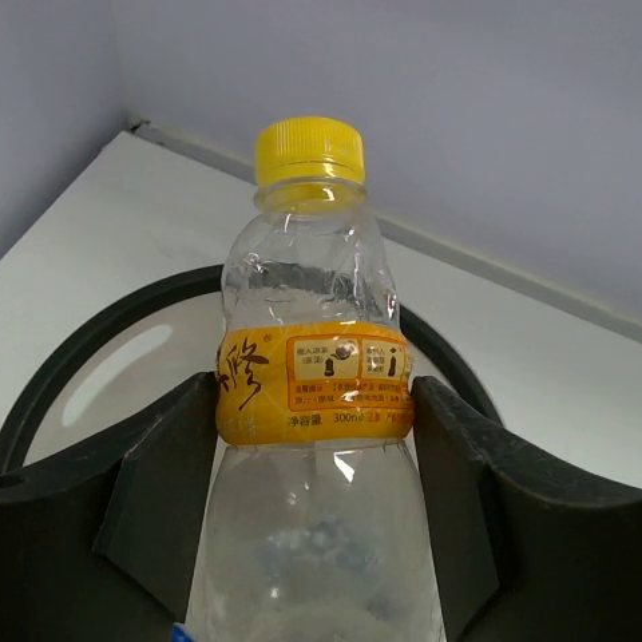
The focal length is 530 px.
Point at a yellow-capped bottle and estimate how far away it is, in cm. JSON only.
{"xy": [316, 528], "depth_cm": 12.2}
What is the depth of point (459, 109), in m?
0.48
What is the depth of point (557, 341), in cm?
56.3
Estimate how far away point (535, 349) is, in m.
0.55
